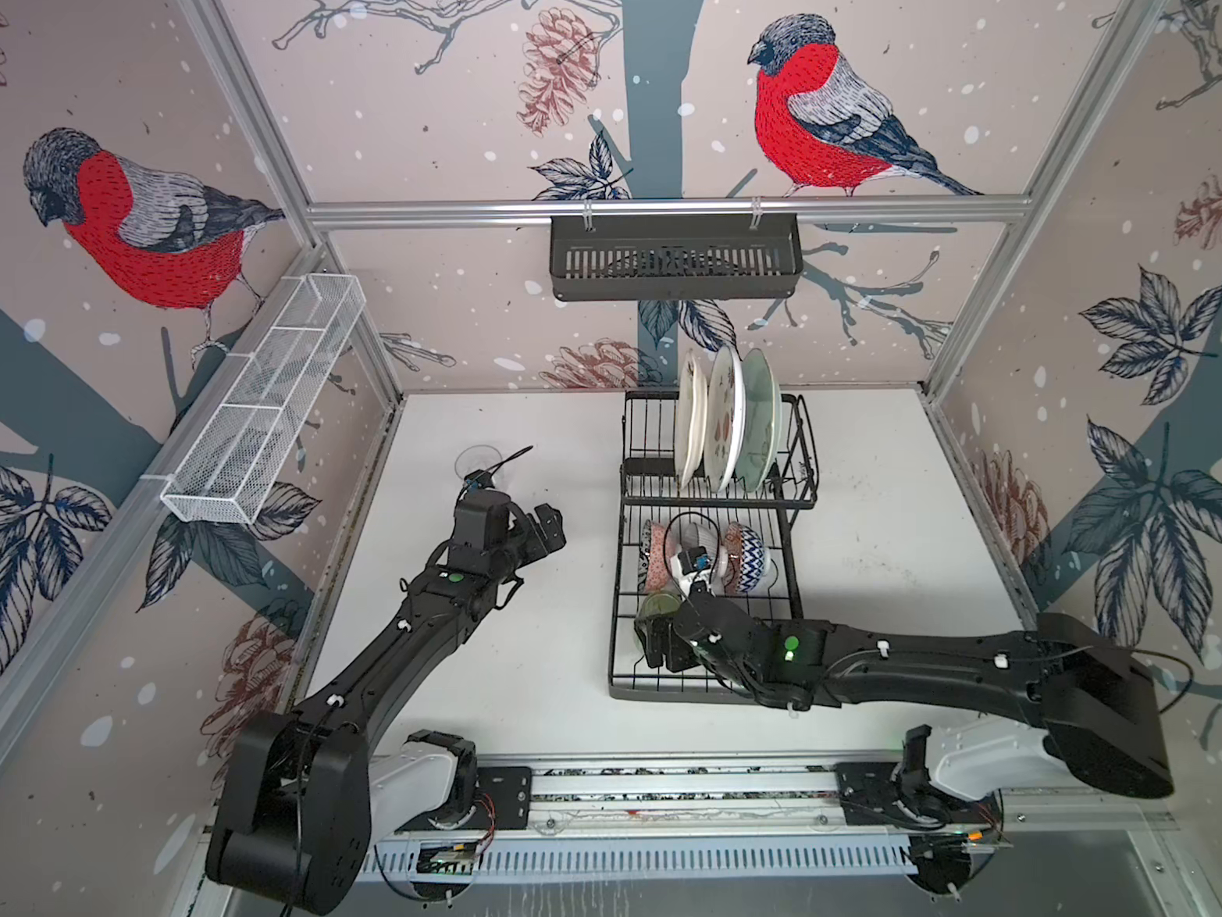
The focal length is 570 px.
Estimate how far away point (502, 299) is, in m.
1.104
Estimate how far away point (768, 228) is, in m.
0.949
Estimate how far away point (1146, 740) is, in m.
0.432
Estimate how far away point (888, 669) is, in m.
0.523
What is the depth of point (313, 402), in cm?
80.0
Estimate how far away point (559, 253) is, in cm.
95.0
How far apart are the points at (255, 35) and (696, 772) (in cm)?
117.4
